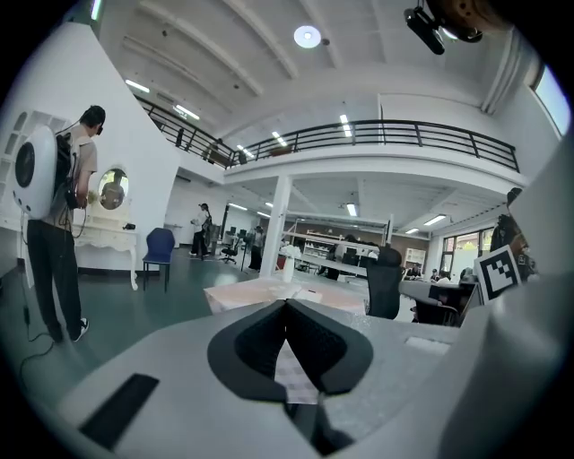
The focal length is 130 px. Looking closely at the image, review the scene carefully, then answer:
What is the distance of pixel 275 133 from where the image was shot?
13.863 feet

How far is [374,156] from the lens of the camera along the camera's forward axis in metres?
1.856

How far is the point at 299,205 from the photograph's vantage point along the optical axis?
521.4 cm

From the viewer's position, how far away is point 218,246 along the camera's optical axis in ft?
16.242

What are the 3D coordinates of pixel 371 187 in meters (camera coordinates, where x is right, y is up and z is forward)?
(2.049, 1.033, 2.838)

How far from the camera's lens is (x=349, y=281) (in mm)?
2527

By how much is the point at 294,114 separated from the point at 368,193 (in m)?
3.268

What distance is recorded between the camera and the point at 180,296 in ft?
4.925

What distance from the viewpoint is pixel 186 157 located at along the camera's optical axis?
2.929 metres

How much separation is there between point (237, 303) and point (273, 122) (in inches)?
203.93

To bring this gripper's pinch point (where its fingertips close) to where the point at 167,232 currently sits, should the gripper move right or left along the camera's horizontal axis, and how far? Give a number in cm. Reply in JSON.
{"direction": "left", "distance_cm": 184.9}

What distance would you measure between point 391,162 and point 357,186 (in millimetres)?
1315

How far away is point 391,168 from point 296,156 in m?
1.827

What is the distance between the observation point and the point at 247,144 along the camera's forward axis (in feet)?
15.664

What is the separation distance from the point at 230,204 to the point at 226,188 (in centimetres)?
66.7

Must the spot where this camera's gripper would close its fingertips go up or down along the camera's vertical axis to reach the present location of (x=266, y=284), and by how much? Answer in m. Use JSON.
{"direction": "down", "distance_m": 0.290}

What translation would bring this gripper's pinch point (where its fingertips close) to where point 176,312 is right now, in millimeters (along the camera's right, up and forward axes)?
(-1271, -888, 1045)

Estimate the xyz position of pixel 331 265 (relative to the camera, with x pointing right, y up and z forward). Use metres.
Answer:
(0.773, -0.600, 2.202)

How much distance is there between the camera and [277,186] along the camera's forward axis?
288.9 cm

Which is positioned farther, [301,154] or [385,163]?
[301,154]

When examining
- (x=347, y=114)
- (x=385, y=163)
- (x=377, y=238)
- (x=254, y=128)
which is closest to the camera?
(x=385, y=163)

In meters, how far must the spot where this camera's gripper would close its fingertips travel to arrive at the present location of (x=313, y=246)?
7.132

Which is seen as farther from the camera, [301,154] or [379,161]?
[301,154]

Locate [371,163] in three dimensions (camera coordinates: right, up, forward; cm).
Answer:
(142.6, 112.3, 189.3)

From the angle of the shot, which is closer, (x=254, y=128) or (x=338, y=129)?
(x=338, y=129)

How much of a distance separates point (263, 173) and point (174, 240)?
247.5 centimetres

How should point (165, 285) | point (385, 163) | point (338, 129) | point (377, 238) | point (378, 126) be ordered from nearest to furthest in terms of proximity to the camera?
point (165, 285) < point (385, 163) < point (378, 126) < point (338, 129) < point (377, 238)
